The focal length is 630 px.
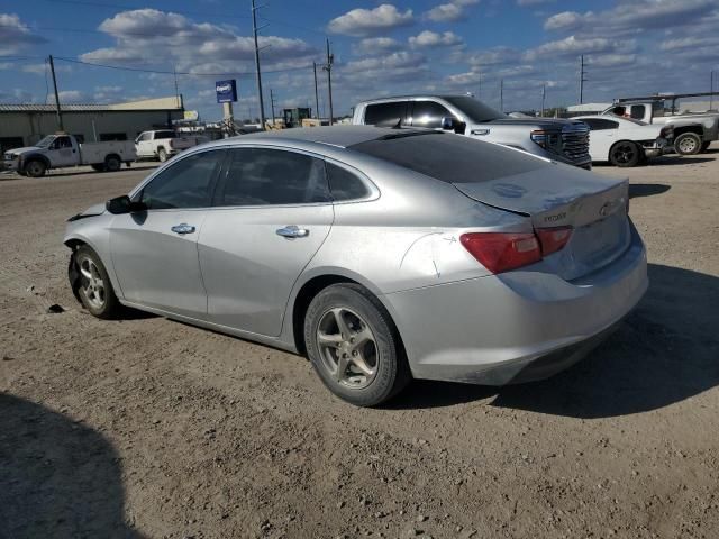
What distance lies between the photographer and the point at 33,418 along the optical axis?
375 cm

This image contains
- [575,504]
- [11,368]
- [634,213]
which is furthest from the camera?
[634,213]

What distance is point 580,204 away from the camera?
3.36 m

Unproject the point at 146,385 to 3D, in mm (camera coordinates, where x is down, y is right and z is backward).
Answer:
(764, -1399, -4156)

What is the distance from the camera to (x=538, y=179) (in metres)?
3.70

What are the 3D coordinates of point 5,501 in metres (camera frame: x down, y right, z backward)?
(1.07, -1.63, -2.92)

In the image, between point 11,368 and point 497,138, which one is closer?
point 11,368

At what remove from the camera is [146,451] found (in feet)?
10.9

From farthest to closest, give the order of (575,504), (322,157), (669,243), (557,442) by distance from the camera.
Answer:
1. (669,243)
2. (322,157)
3. (557,442)
4. (575,504)

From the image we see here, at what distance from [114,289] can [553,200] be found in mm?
3668

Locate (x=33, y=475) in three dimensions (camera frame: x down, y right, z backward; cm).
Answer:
(102, -161, -312)

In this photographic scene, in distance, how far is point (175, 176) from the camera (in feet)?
15.5

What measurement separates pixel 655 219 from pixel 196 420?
746cm

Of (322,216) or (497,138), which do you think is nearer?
(322,216)

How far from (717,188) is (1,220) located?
14.0 metres

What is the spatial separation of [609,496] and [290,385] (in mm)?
2014

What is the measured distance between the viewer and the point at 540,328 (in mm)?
3010

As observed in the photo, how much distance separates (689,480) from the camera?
2.85 meters

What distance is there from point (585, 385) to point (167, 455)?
2.42 metres

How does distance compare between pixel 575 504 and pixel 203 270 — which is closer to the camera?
pixel 575 504

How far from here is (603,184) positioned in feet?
12.1

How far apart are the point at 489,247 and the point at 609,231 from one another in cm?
104

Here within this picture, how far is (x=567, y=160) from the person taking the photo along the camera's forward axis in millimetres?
10539
